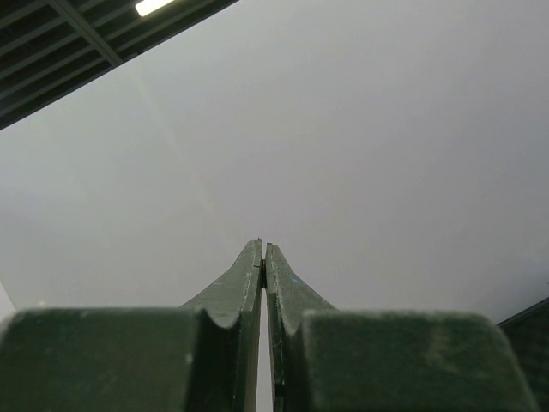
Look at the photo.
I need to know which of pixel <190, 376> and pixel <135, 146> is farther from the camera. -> Pixel <135, 146>
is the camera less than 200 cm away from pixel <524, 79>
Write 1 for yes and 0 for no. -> 1
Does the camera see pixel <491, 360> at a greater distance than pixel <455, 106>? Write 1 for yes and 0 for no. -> 0
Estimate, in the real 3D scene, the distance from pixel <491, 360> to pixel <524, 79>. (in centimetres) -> Roughly 78.1 cm
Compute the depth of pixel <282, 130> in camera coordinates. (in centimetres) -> Roughly 61.8 cm
